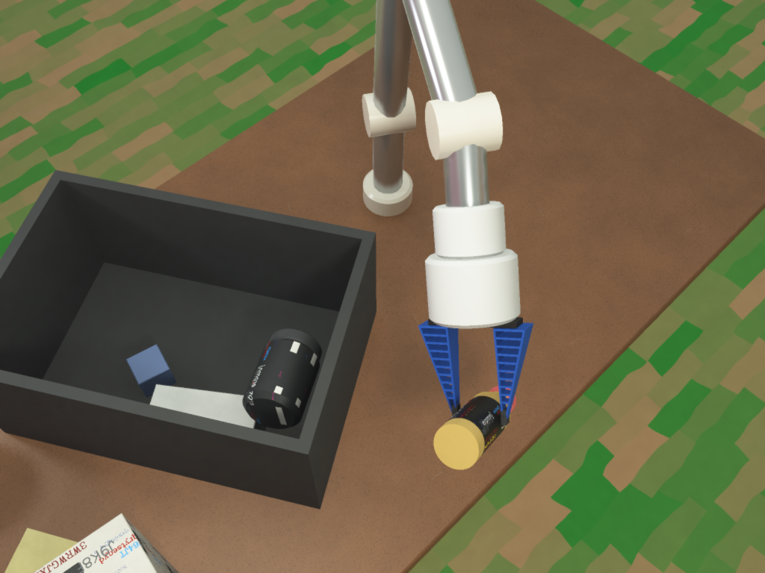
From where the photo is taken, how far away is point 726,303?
6.305ft

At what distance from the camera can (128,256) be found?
0.995 m

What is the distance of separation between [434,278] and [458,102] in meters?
0.155

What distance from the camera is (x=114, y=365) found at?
942mm

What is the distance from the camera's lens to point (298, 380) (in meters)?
0.813

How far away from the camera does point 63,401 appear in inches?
29.54

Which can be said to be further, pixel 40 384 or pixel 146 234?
pixel 146 234

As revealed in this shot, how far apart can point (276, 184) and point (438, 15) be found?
0.483 metres

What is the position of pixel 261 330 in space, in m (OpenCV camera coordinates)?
(-0.152, 0.056, 0.969)

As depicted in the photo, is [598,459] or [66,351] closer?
[66,351]

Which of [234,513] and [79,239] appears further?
[79,239]

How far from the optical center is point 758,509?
1645 mm

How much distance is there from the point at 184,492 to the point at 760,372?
1466 millimetres

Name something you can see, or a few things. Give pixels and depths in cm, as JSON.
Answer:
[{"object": "bottle", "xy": [471, 430], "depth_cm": 67.6}, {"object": "block", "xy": [151, 370], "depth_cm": 89.6}]

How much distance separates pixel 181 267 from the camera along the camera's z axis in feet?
3.237

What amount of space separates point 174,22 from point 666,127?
5.979ft

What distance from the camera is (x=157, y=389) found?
2.813ft

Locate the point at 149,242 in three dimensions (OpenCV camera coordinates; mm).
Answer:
(-287, -55, 953)
